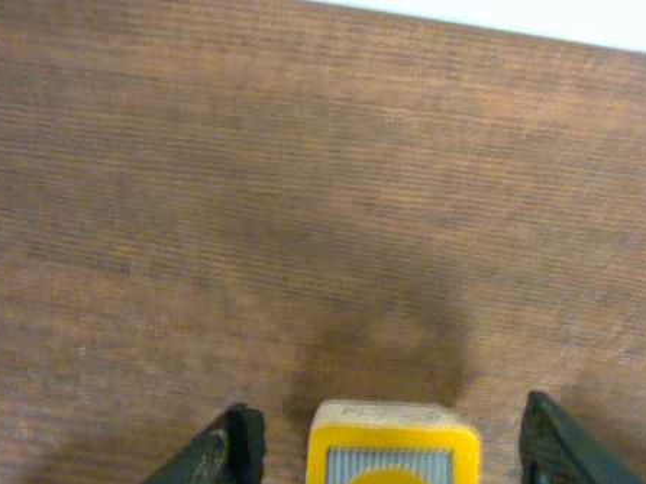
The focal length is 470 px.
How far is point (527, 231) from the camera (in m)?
0.123
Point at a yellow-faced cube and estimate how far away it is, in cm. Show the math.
Pixel: (393, 451)
Opposite edges: (309, 460), (478, 460)
Size in the image = 478 − 309 = 169 px
Real size ≈ 3.0 cm
Distance from the camera = focal length × real size ÷ size in the image = 470 × 3.0 ÷ 169 = 8.3 cm
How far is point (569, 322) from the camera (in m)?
0.120
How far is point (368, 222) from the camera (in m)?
0.121
